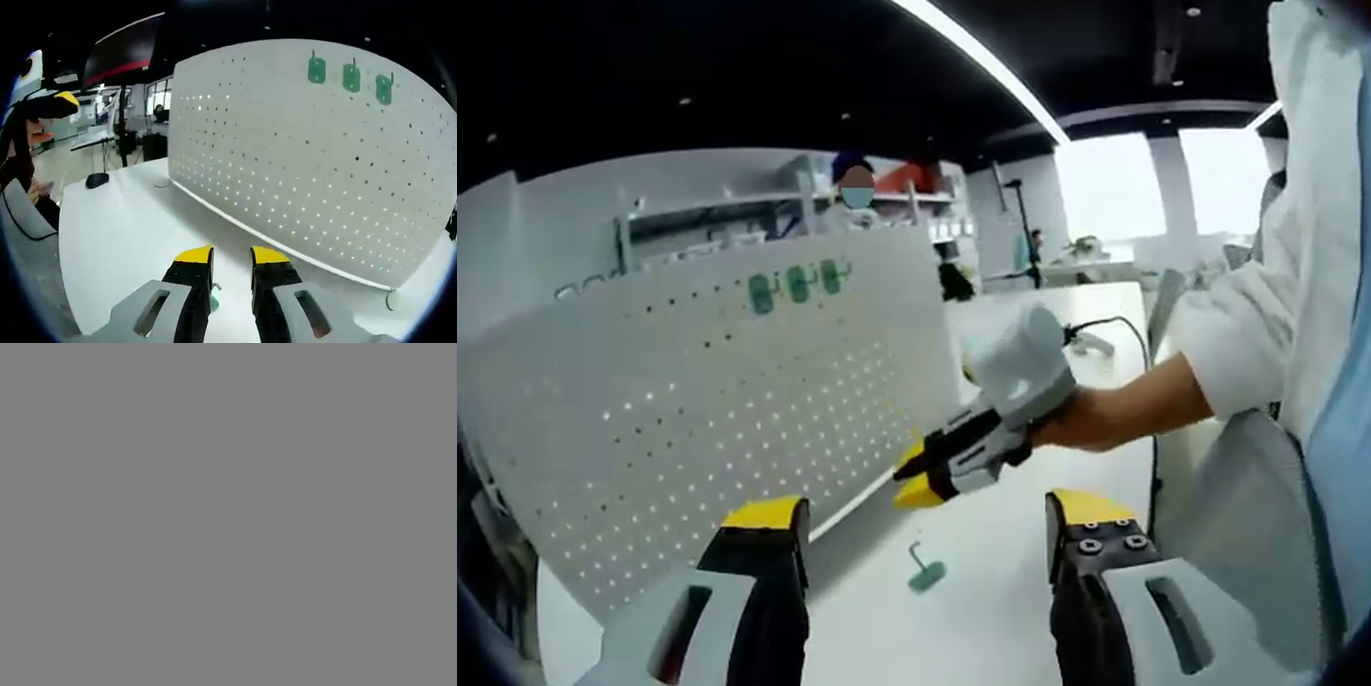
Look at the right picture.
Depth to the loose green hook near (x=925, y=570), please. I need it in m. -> 0.307m.
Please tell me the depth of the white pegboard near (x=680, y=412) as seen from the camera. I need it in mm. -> 272mm.
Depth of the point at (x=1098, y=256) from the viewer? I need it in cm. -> 325.5cm.
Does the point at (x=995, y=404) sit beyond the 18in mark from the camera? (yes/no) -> No.
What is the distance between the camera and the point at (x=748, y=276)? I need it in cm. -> 33.4cm.
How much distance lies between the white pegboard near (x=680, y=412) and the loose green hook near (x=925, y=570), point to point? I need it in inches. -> 11.9in.
